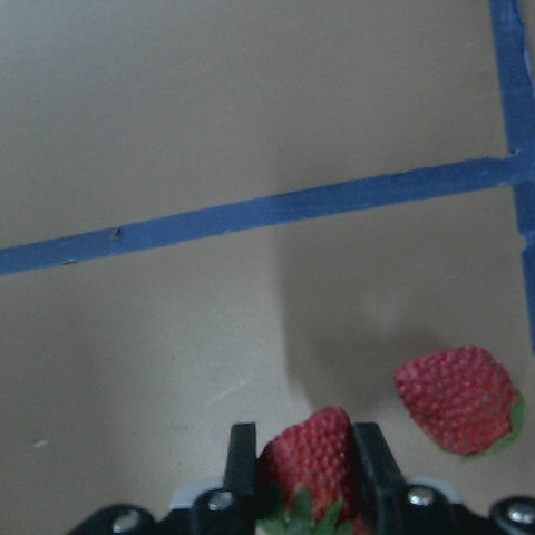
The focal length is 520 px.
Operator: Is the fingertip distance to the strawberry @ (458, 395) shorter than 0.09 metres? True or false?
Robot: true
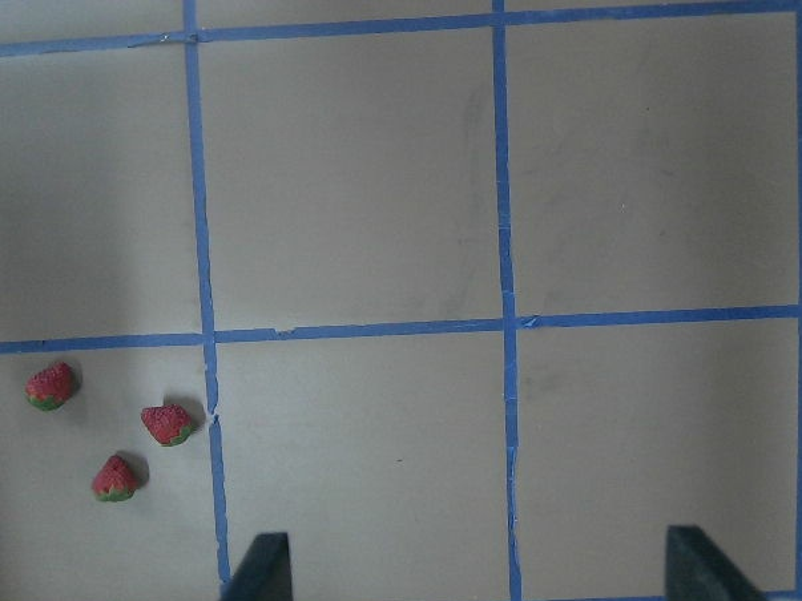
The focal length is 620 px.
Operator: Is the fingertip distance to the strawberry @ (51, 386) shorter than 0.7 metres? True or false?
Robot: true
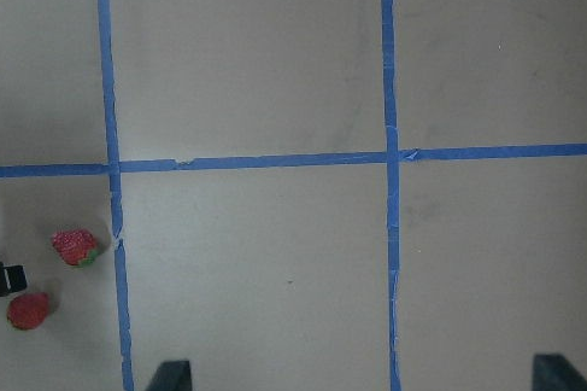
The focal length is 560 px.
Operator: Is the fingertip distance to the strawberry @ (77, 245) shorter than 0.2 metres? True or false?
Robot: false
